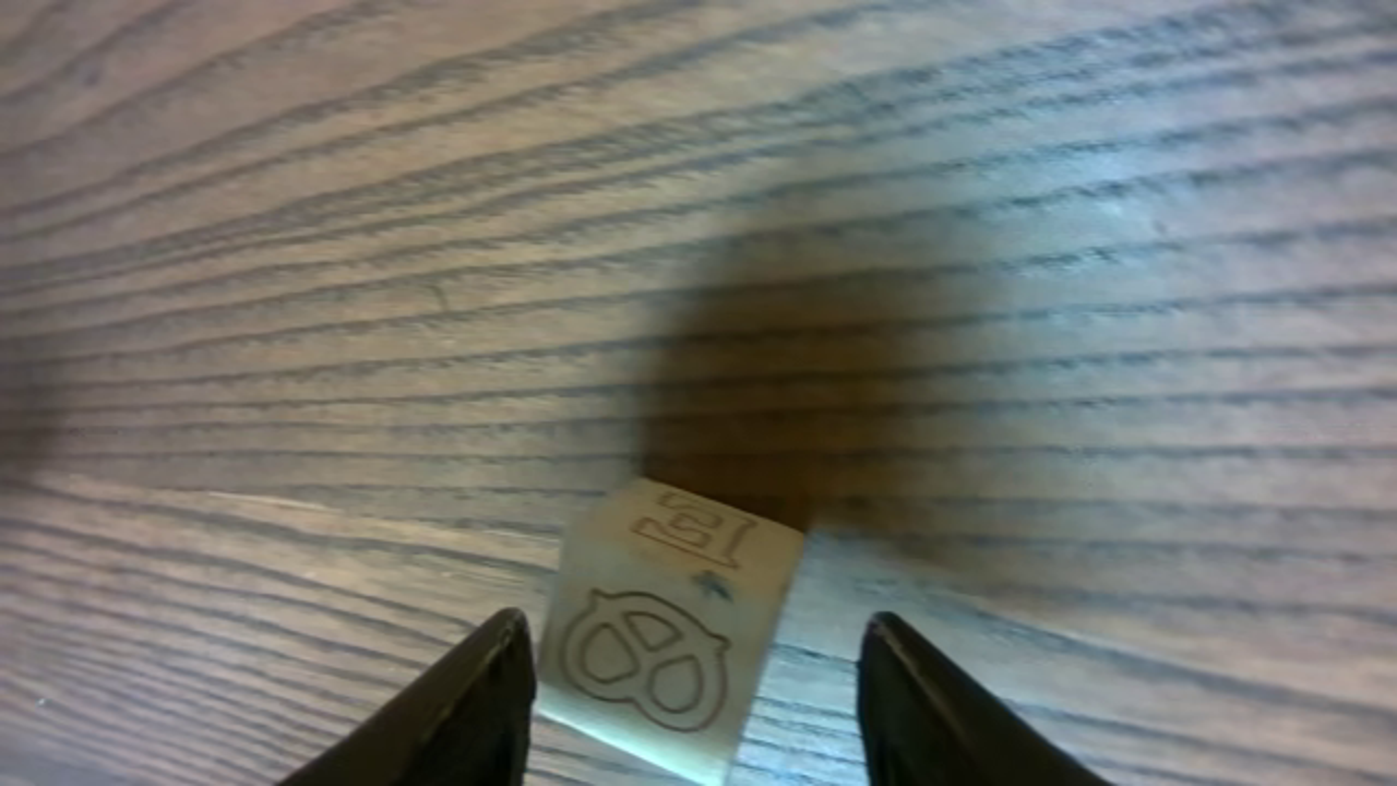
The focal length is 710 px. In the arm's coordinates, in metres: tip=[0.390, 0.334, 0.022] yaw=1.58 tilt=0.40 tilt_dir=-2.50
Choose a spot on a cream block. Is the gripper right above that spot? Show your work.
Cream block: pixel (664, 634)
Spot straight below the gripper: (690, 649)
Gap right in the image ≈ -0.002 m
Gap up in the image ≈ 0.004 m
Image right, in the arm's axes = (cos(yaw), sin(yaw)) = (cos(1.58), sin(1.58)) = (-0.009, 1.000)
Image up, in the arm's axes = (-sin(yaw), cos(yaw)) = (-1.000, -0.009)
Move = gap right * image right + gap up * image up = -0.002 * (-0.009, 1.000) + 0.004 * (-1.000, -0.009) = (-0.004, -0.002) m
New position = tip + move = (0.390, 0.334) + (-0.004, -0.002) = (0.386, 0.332) m
Length of the move = sqrt((-0.004)^2 + (-0.002)^2) = 0.004 m
Lined up (within 0.02 m)? 0.004 < 0.02, so yes
